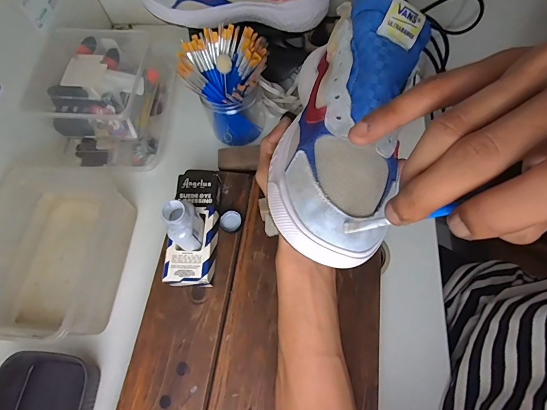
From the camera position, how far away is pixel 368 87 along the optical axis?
0.786 ft

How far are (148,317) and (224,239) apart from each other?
0.433ft

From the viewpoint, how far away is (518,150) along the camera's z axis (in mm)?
126

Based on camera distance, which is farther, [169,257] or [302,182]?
[169,257]

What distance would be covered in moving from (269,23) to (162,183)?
30.8 centimetres

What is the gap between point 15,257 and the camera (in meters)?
0.448

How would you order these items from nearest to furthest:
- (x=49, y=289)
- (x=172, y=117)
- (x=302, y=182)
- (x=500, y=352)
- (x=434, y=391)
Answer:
(x=302, y=182), (x=500, y=352), (x=434, y=391), (x=49, y=289), (x=172, y=117)

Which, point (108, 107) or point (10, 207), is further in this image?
point (108, 107)

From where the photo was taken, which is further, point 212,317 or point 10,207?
point 10,207

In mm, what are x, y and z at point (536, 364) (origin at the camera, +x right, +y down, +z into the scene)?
(232, 141, 294)

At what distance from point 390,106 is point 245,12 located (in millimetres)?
449

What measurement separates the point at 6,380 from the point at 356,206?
0.449 m

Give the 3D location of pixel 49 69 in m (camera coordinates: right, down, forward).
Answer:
(-0.335, -0.202, 0.498)

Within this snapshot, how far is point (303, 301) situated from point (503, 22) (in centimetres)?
78.4

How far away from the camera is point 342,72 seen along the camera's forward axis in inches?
10.09

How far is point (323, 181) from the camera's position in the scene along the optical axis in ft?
0.738

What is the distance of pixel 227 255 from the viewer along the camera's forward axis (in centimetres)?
43.2

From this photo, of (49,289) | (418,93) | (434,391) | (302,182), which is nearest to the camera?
(418,93)

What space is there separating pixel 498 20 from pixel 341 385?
0.823 metres

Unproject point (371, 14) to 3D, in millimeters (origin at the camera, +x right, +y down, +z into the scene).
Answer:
(74, -144, 251)

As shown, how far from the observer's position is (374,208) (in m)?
0.228

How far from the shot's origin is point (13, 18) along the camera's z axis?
46.0cm

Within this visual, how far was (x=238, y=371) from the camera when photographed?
37.9 centimetres
